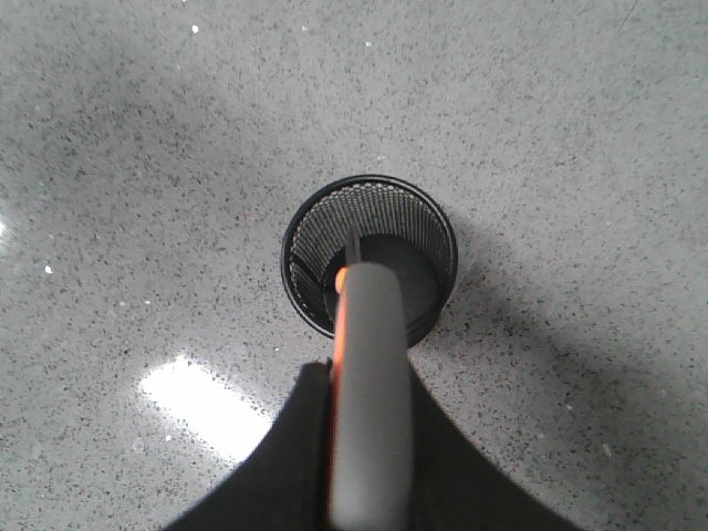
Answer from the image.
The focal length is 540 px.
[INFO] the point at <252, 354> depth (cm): 35.9
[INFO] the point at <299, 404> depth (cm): 9.3
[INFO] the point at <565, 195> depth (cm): 36.8
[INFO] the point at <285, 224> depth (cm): 38.1
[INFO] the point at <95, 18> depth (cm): 44.6
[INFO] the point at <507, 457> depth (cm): 32.7
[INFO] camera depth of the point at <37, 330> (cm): 37.7
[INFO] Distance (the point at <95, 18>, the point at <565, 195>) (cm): 39.4
